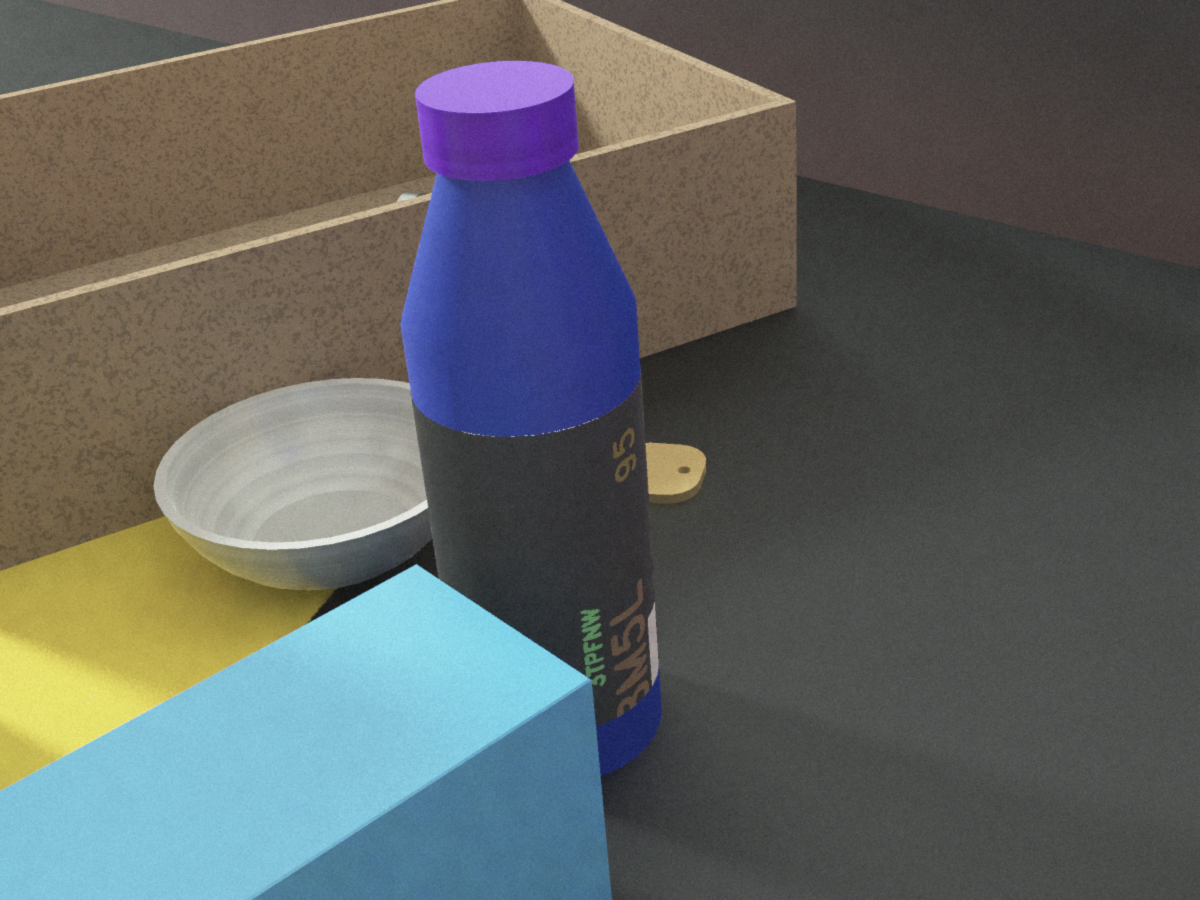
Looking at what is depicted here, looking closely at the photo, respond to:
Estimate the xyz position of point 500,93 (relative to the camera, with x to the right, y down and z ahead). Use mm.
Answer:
(-18, -66, 286)

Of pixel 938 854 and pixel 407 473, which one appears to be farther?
pixel 407 473

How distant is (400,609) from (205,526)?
0.15 meters

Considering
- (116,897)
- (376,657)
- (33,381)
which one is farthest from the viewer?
(33,381)

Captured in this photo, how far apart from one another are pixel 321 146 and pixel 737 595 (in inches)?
12.80

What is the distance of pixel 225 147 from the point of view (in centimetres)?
62.1

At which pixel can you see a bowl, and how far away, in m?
(302, 484), 0.455 m

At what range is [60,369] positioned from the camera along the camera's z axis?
1.385 feet

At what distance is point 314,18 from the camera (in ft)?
3.36

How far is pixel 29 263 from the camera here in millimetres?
602

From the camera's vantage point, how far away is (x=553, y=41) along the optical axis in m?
0.64

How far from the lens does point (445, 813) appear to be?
0.849 feet

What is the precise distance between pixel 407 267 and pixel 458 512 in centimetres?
16.2

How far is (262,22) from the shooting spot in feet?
3.49

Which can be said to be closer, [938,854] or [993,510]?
[938,854]

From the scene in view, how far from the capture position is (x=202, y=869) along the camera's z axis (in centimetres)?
24.0

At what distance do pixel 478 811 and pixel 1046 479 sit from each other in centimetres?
23.9

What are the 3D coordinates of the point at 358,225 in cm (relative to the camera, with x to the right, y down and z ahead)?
(-7.0, -6.5, 44.8)
